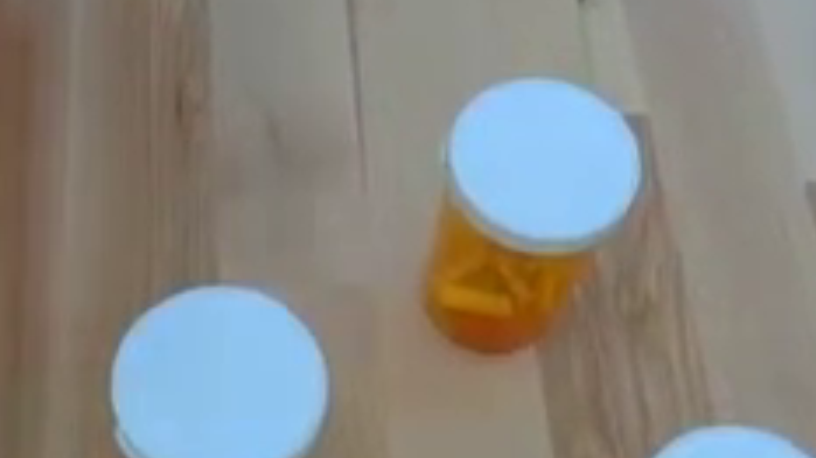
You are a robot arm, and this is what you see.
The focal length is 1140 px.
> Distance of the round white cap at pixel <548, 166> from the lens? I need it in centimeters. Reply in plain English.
The estimated depth of the round white cap at pixel <548, 166> from the camera is 26.0 cm.
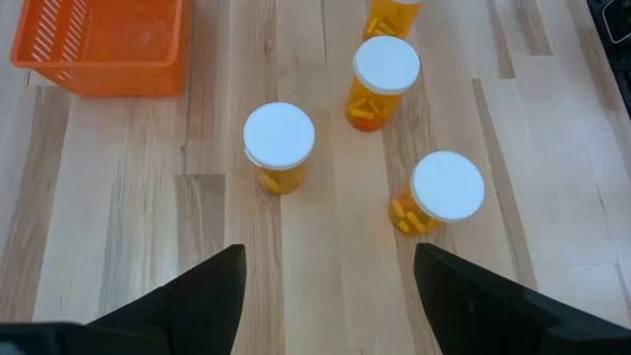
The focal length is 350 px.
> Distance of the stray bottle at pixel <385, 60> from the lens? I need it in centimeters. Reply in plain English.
The estimated depth of the stray bottle at pixel <385, 60> from the camera is 24.3 cm.
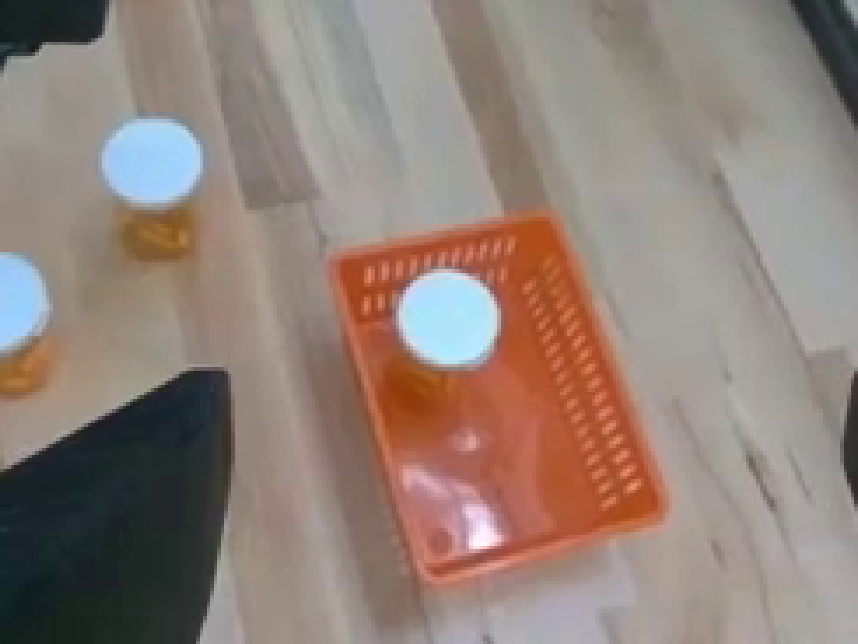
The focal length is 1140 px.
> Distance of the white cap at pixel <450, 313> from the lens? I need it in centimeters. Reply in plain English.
The estimated depth of the white cap at pixel <450, 313> from the camera is 49.3 cm.
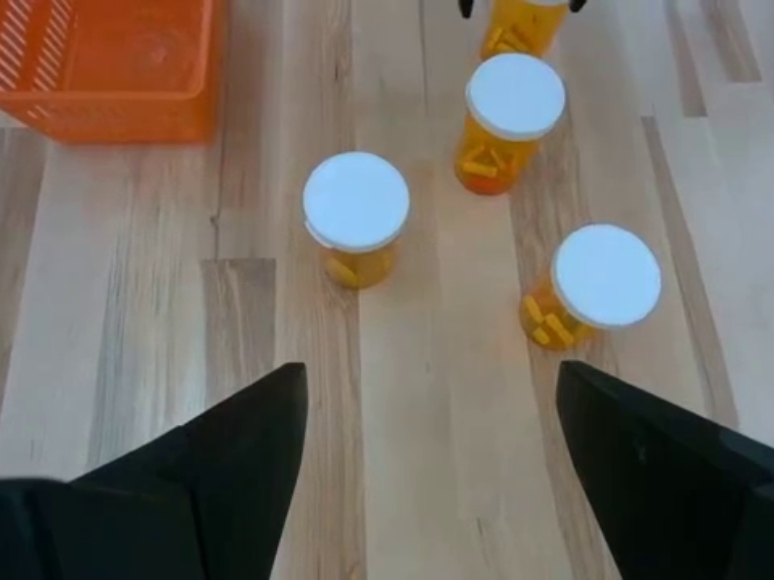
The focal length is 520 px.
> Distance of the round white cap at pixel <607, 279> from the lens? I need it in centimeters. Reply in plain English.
The estimated depth of the round white cap at pixel <607, 279> from the camera is 21.5 cm.
